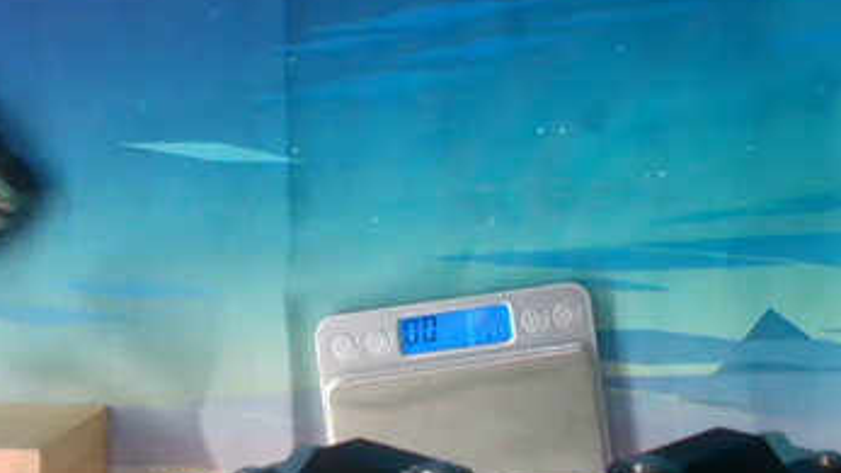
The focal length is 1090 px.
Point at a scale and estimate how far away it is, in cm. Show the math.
Position in the image: (459, 377)
Edges: (324, 416), (598, 381)
Size in the image = √((598 − 324)² + (416 − 381)²) = 276 px
Physical size ≈ 10.4 cm
Depth = focal length × physical size ÷ size in the image = 1090 × 10.4 ÷ 276 = 41.1 cm
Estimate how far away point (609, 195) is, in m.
0.425
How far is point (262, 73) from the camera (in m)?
0.422
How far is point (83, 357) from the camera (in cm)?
41.9
